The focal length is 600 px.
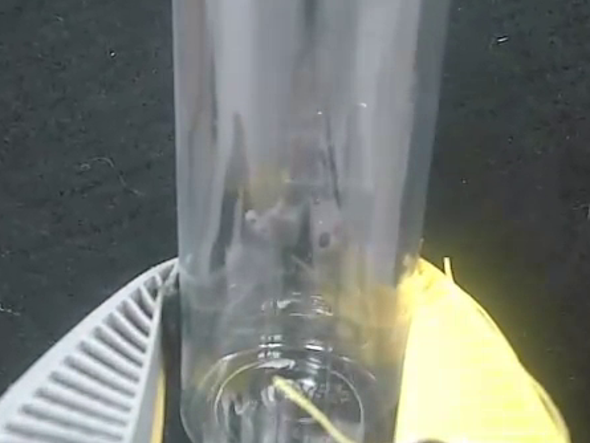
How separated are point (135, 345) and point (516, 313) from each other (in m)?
0.126

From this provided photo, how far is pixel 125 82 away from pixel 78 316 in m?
0.079

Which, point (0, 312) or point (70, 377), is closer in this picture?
point (70, 377)

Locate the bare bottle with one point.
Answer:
(310, 146)

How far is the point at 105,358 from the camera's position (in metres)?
0.124

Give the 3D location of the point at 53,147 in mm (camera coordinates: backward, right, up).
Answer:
(-198, -80, 24)

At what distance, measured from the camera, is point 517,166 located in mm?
201

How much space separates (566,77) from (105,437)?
17.6cm

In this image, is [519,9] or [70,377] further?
[519,9]

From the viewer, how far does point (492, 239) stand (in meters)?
0.200

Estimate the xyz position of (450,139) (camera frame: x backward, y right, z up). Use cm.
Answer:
(-20.1, 5.1, 2.7)

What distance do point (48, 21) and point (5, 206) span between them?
63 millimetres

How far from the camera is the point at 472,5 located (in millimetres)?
198

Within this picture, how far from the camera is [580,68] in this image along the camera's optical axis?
200mm

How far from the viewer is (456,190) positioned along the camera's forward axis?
0.658ft

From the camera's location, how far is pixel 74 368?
120 mm

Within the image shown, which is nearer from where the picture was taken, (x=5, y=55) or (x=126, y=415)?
(x=126, y=415)

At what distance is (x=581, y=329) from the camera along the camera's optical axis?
7.85 inches
